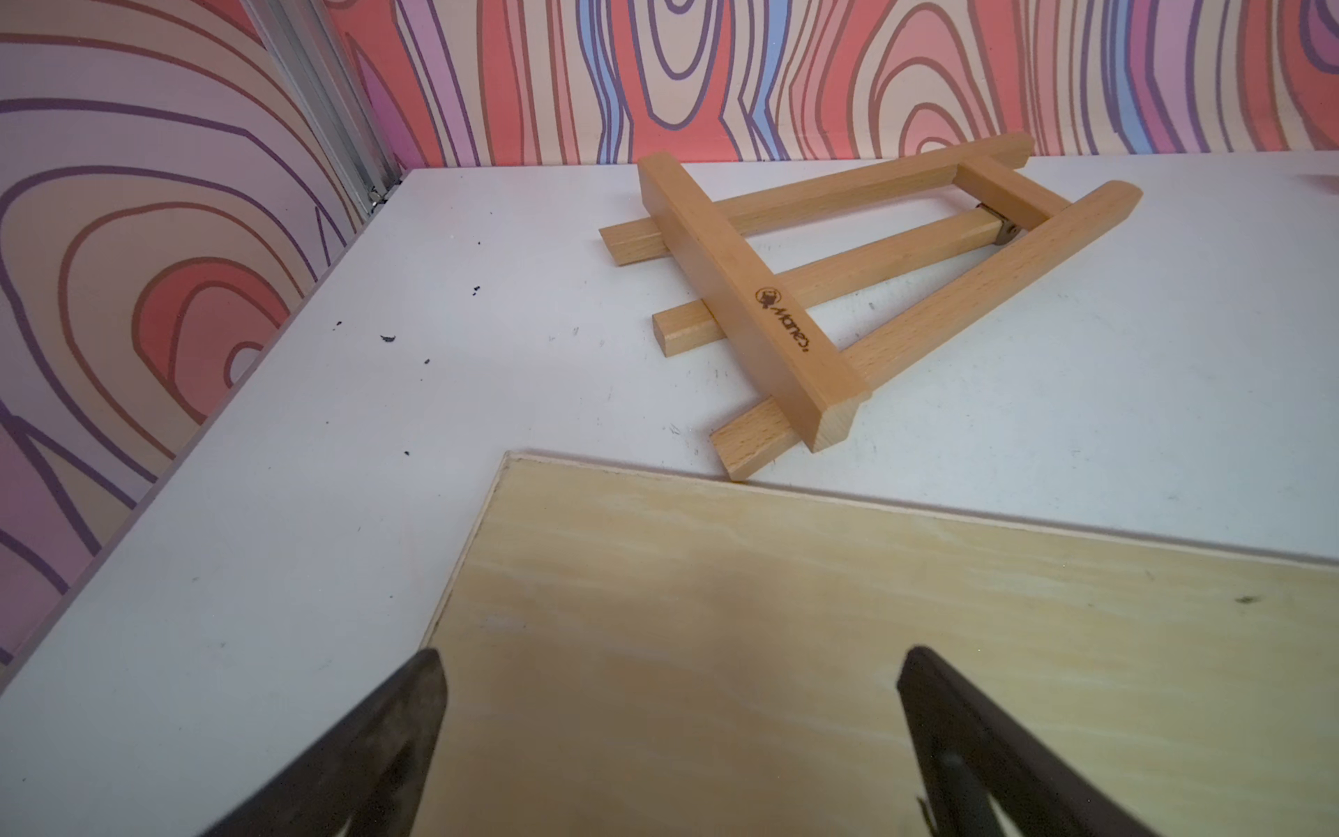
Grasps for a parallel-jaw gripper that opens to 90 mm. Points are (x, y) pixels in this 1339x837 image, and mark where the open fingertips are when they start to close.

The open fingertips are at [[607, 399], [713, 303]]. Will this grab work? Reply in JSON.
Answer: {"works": false, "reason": "finger_hits_object"}

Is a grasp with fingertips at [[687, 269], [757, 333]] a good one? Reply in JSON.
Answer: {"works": false, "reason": "too_narrow"}

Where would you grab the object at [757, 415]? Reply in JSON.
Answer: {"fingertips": [[590, 244], [619, 282]]}

